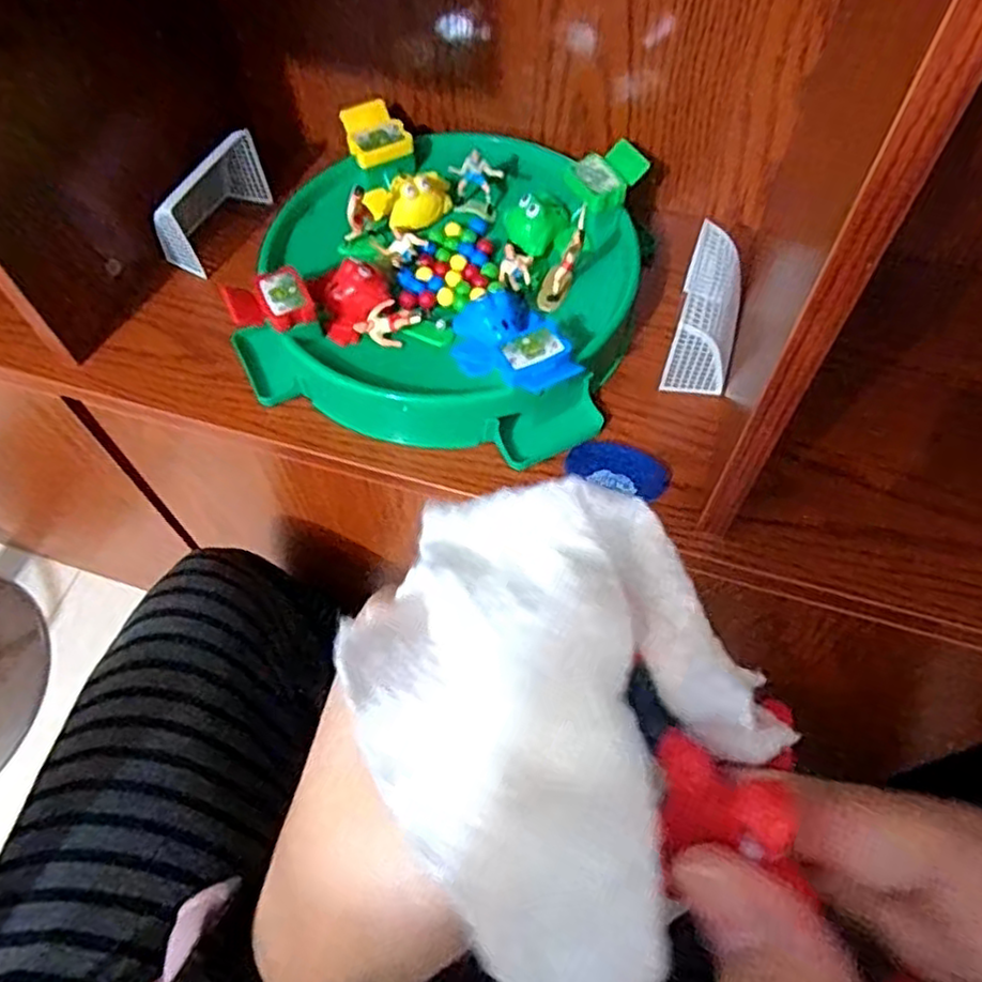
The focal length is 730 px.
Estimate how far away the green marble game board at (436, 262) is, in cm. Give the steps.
Endpoints: (221, 289), (616, 364)
Physical size ≈ 31.5 cm
Size in pixels = √((616 − 221)² + (364 − 289)²) = 402 px
Depth = focal length × physical size ÷ size in pixels = 730 × 31.5 ÷ 402 = 57.2 cm
